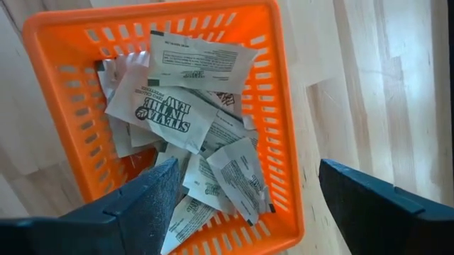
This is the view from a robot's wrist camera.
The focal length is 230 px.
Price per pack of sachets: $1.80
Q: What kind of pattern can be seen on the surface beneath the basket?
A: The surface has a pale wood-grain pattern with plank-like sections.
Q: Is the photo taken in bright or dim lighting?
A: The photo is taken in bright lighting.
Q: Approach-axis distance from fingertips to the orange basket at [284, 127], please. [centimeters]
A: about 3.6 centimeters
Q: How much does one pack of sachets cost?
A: One pack of sachets costs $1.80.
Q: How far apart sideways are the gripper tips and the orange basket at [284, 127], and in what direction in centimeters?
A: 2.2 centimeters right
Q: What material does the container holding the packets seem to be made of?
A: The container seems to be made of plastic.
